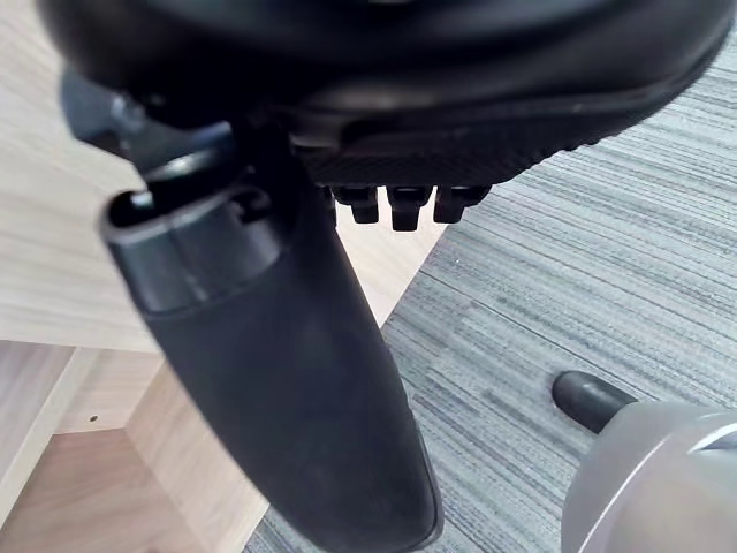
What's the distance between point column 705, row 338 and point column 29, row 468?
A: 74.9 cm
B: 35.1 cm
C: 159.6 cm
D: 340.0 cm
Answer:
A
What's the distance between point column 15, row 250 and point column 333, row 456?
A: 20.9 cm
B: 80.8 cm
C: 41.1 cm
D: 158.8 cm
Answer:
A
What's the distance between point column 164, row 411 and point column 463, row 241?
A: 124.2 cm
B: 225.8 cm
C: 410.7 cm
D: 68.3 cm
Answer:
D
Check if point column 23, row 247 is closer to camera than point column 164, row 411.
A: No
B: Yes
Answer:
B
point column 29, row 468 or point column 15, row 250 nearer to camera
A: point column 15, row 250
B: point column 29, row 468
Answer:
A
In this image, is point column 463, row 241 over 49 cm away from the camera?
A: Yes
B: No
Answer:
A
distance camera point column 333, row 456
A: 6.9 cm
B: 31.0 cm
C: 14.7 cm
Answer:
A
